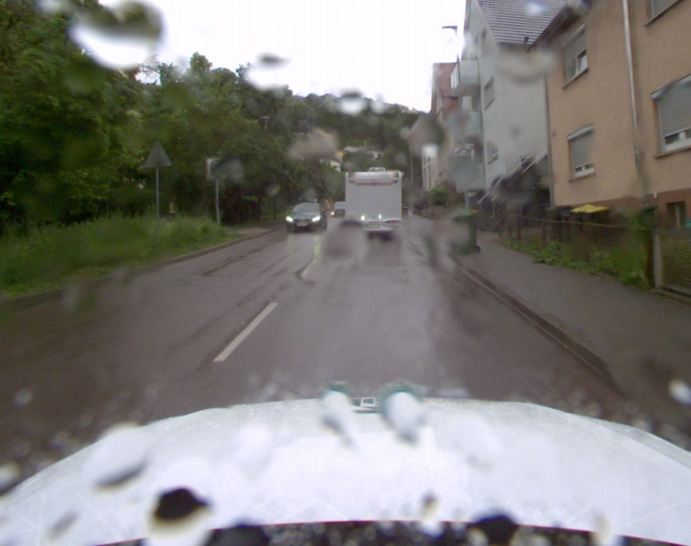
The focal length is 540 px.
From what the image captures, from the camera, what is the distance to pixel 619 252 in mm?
8726

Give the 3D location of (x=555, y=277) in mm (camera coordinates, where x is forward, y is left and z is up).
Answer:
(9084, -3579, -50)

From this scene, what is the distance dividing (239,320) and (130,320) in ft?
4.90

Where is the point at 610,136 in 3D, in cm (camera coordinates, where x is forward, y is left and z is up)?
(1295, -670, 339)

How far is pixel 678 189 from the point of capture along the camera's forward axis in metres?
10.3

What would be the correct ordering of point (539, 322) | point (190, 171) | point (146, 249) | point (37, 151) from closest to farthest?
point (539, 322), point (37, 151), point (146, 249), point (190, 171)

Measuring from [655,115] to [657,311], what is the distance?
660cm

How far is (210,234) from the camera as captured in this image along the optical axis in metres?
18.8

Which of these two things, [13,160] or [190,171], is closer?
[13,160]

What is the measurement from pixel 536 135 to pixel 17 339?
21828 millimetres

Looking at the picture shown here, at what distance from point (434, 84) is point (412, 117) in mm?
25775

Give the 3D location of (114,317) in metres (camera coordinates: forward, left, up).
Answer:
(7.57, 3.10, -0.55)

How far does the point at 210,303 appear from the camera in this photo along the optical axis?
327 inches

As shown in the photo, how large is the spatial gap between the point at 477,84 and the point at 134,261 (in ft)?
68.4

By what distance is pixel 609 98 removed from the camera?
1281 cm

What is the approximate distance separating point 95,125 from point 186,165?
16292 mm

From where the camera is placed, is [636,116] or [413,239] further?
[413,239]

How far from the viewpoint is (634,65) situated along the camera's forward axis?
11.3 metres

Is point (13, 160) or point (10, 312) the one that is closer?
point (10, 312)

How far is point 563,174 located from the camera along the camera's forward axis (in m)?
16.3

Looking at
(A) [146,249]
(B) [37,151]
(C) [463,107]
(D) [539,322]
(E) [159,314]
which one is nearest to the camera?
(D) [539,322]

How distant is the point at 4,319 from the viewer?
300 inches

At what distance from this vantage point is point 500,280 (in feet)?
30.6
